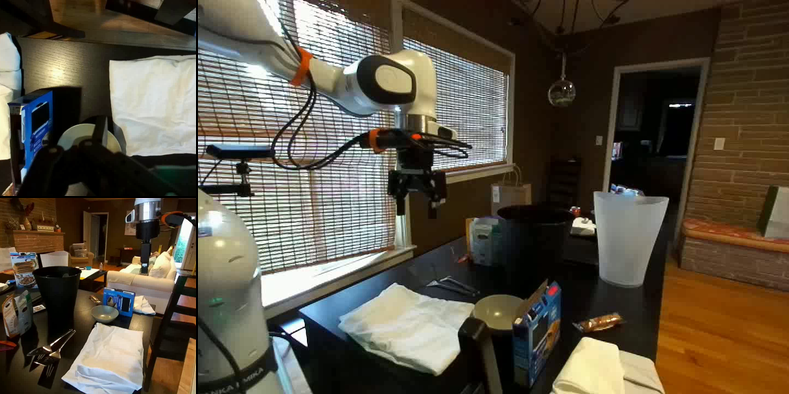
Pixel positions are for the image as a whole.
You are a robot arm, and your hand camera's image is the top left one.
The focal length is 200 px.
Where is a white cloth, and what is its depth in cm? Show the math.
Position in the image: (179, 106)
Endpoints: (188, 55), (190, 153)
Span in the image = sqrt((190 - 188)^2 + (153 - 55)^2) = 98 px
Actual span ≈ 24.8 cm
Depth = focal length * actual span / span in the image = 200 * 24.8 / 98 = 50.6 cm
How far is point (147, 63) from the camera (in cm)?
47.0
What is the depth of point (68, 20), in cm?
127.6
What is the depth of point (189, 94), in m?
0.484
